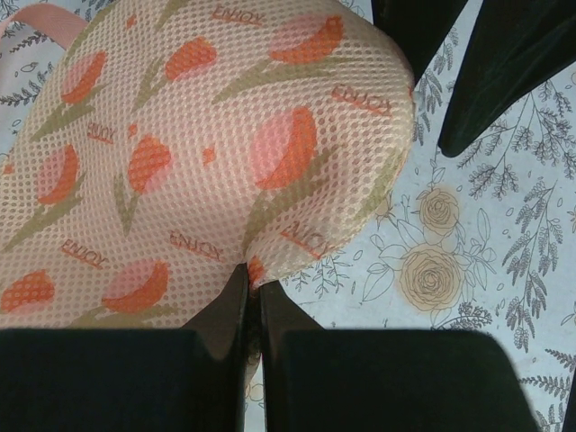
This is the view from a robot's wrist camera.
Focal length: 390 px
- How far away from the viewer does the surface at column 20, row 54 sit, in cm?
- 20.5cm
- Find the depth of the surface at column 199, row 244. (Unit: cm)
- 14.5cm
- Estimate depth: the surface at column 478, row 221. (Unit: cm)
- 24.8cm
- Less than 29cm from the camera: is that where the surface at column 37, row 144 is? Return a boolean.
- true
- Find the depth of the surface at column 230, row 40. (Unit: cm)
- 14.5cm
